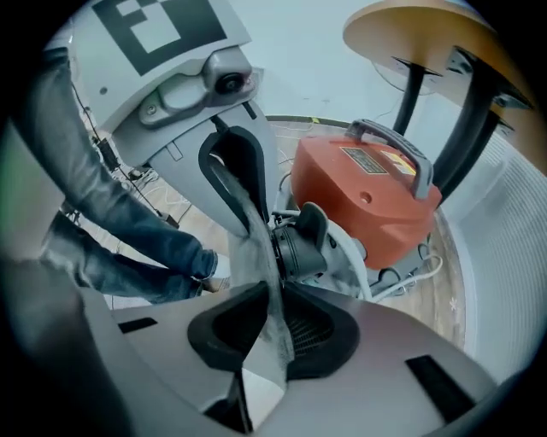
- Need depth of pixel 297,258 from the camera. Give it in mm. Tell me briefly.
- That's 114mm.
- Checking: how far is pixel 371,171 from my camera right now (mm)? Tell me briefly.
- 117mm, roughly.
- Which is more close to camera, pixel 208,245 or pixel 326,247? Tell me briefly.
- That would be pixel 326,247.
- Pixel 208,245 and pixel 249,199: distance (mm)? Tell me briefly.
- Around 543mm, point to point.
